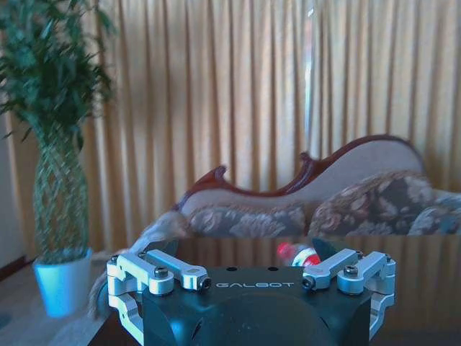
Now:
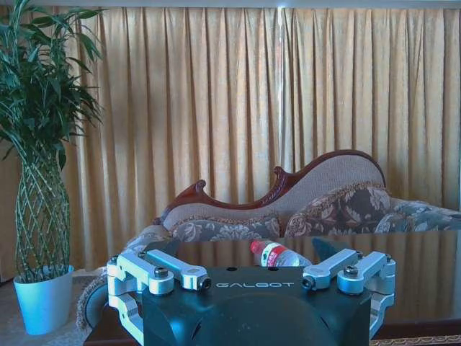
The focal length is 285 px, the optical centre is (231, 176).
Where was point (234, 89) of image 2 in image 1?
[258, 67]
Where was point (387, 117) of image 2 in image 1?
[428, 98]
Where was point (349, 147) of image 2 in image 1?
[384, 132]
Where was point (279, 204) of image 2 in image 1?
[305, 192]
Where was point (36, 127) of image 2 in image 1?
[52, 109]
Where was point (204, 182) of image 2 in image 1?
[224, 167]
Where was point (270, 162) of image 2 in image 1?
[295, 147]
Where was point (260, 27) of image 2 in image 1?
[288, 0]
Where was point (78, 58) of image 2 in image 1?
[96, 35]
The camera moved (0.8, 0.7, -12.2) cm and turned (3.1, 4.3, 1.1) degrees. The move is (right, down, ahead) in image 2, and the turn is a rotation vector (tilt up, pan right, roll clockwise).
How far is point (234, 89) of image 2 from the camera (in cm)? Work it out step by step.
Same point in image 1: (258, 67)
Lens distortion: small
Corrected for the turn = (258, 67) rotated by (-3.1, -4.3, -1.1) degrees = (234, 84)
Shift in y = 84 - 89 = -5 px, too small to triangulate
Depth ≈ 251.2 cm
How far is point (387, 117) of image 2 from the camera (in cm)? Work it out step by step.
Same point in image 1: (428, 98)
Lens distortion: small
Corrected for the turn = (428, 98) rotated by (-3.1, -4.3, -1.1) degrees = (394, 114)
Shift in x = 394 - 387 = 7 px, too small to triangulate
Depth ≈ 265.9 cm
